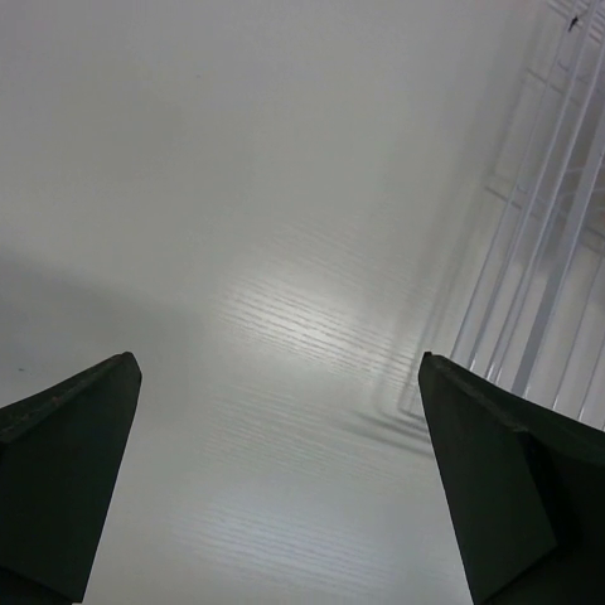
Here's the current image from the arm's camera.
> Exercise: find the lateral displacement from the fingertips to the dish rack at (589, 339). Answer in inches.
right: 10.4 in
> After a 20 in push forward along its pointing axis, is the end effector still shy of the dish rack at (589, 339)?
no
